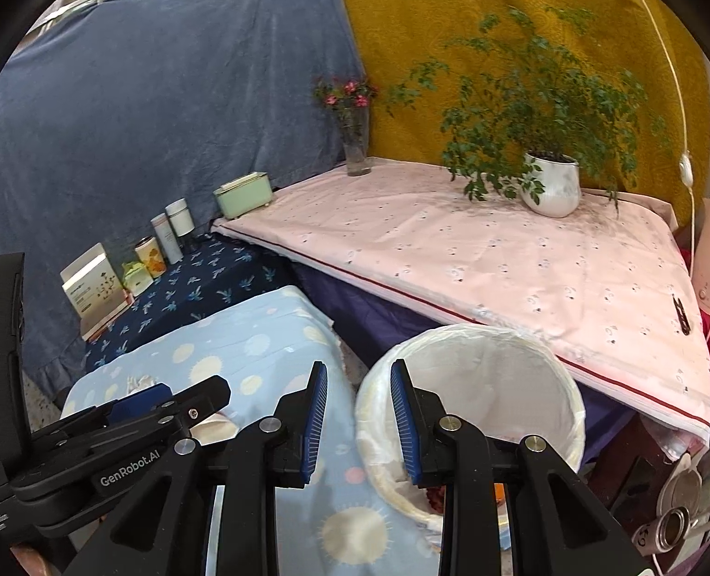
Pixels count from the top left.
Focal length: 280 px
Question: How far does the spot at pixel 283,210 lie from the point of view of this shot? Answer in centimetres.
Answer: 86.6 centimetres

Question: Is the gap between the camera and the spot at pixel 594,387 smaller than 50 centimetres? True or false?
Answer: true

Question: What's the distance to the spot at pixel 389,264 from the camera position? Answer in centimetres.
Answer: 46.2 centimetres

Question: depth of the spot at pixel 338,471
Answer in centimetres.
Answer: 24.5 centimetres

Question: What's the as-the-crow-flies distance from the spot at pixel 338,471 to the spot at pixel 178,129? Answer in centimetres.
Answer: 108.8 centimetres

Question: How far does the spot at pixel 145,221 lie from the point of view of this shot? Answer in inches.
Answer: 31.8 inches

